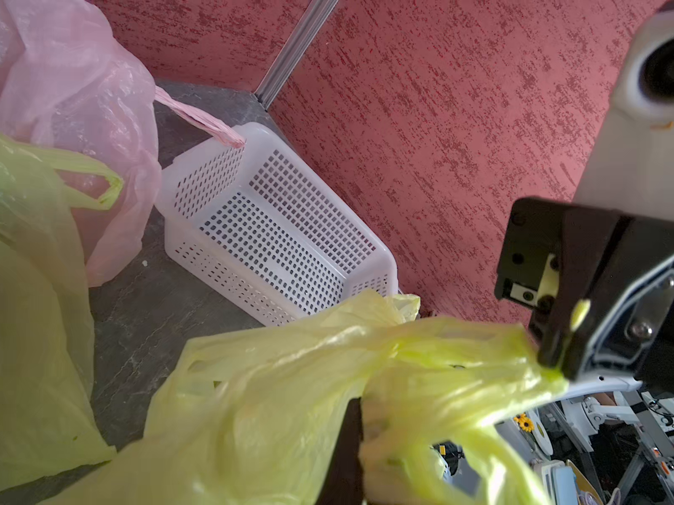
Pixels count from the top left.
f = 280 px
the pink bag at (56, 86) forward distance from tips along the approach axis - 16.2 cm
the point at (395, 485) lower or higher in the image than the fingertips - lower
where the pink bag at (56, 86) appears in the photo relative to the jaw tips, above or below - above
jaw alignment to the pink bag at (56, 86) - left by 21.3 cm / up by 9.4 cm
